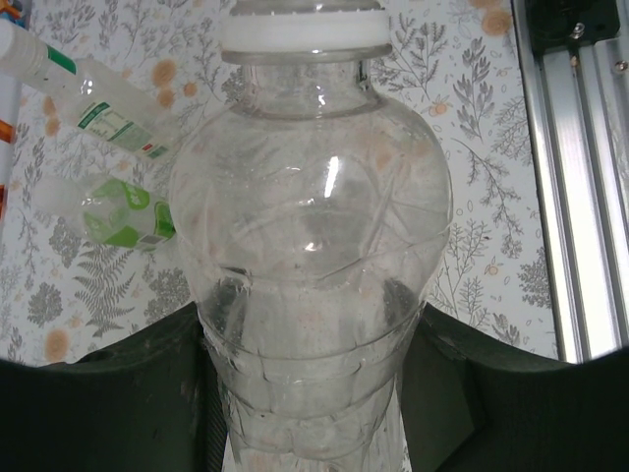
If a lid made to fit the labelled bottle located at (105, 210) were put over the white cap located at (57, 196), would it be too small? no
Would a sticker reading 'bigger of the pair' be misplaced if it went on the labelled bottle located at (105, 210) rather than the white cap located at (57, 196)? no
